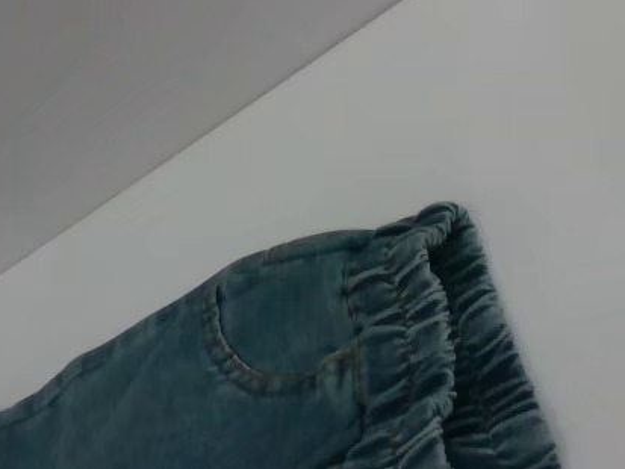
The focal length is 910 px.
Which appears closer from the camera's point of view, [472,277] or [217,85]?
[472,277]

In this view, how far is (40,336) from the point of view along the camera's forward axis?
1.704 feet

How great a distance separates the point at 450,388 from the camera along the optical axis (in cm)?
31.0

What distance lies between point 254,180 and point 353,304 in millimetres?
124

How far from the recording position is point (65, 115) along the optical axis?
18.51 inches

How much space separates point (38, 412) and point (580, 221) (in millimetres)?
291

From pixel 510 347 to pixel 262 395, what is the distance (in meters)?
0.11

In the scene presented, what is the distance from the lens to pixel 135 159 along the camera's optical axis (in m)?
0.51

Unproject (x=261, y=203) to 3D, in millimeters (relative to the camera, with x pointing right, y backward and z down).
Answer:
(-25, -444, -15)

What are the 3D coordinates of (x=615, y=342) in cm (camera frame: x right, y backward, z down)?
(9.7, -30.1, 3.5)

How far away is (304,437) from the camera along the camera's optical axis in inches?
13.68

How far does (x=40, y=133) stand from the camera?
0.48 meters

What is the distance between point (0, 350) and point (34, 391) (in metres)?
0.06

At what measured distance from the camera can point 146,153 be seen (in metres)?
0.51

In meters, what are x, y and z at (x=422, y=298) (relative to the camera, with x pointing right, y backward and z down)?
(0.040, -0.330, 0.023)

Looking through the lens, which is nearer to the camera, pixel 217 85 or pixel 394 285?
pixel 394 285

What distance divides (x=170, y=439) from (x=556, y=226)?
0.608ft

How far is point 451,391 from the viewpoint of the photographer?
31.0 centimetres

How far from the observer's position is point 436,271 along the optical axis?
356 mm

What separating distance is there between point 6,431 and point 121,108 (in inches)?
7.15
